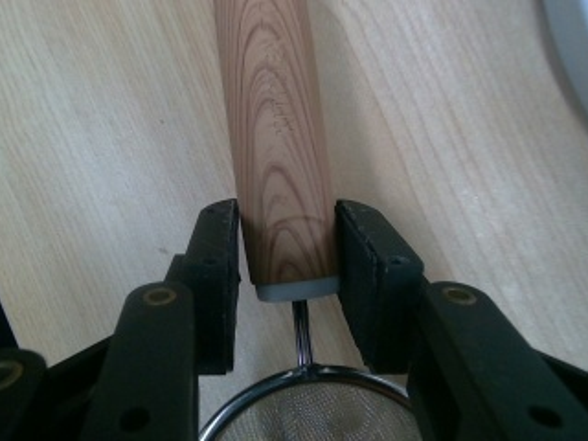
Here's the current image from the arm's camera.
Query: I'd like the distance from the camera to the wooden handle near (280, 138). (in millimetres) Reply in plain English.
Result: Seen from the camera, the wooden handle near (280, 138) lies at a depth of 82 millimetres.
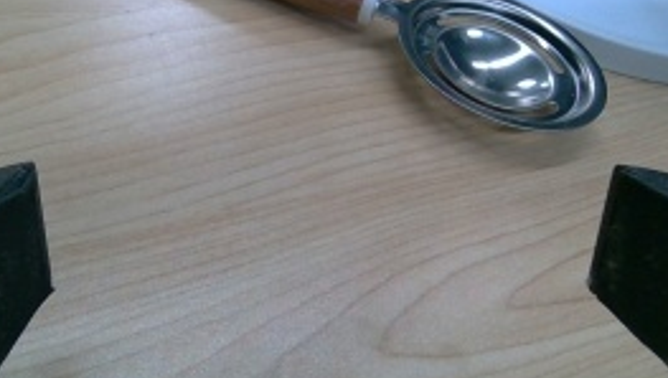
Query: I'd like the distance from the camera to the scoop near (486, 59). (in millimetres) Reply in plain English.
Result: Seen from the camera, the scoop near (486, 59) lies at a depth of 196 millimetres.
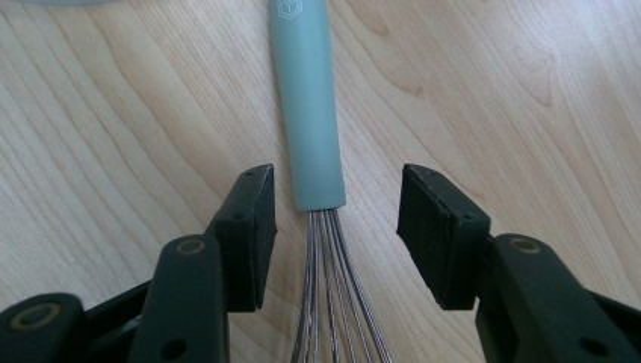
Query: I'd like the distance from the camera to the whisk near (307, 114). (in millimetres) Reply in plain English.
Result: Seen from the camera, the whisk near (307, 114) lies at a depth of 133 millimetres.
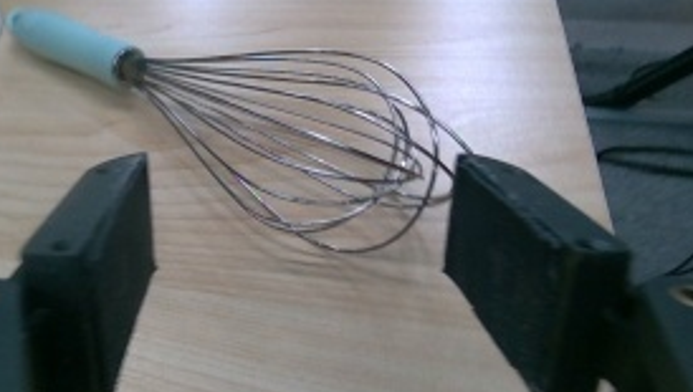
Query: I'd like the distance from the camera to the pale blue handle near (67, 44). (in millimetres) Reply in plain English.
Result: Seen from the camera, the pale blue handle near (67, 44) lies at a depth of 260 millimetres.
